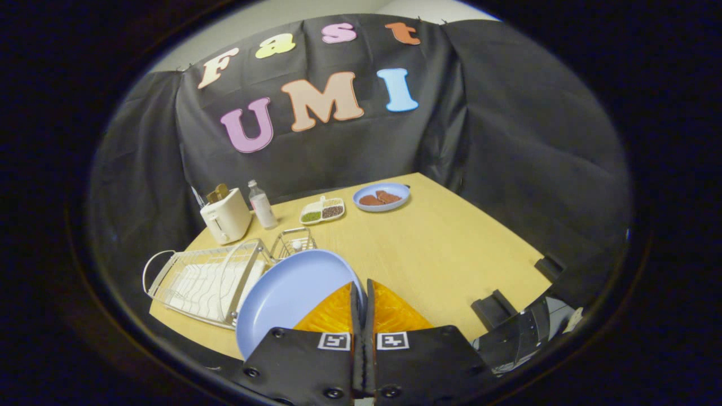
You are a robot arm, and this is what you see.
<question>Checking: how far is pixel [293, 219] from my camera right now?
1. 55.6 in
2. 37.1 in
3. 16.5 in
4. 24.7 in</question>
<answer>4</answer>
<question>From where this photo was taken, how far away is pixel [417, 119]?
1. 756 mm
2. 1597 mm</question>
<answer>1</answer>
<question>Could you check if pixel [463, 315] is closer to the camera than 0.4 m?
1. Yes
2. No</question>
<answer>1</answer>
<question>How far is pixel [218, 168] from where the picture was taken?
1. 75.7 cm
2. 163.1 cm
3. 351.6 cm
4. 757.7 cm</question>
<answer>1</answer>
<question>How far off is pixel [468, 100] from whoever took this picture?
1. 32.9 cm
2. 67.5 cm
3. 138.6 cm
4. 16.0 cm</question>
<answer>2</answer>
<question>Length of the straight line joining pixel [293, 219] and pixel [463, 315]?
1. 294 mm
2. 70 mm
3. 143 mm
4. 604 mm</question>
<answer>4</answer>
